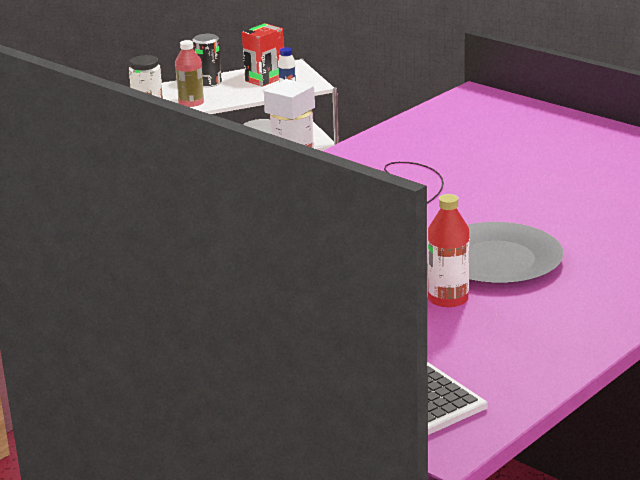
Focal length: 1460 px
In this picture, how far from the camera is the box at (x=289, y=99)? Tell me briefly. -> Around 2.48 metres.
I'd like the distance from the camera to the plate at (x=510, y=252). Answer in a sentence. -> The plate at (x=510, y=252) sits about 2.46 metres away.
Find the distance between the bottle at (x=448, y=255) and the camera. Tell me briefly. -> 2.27 metres or so.
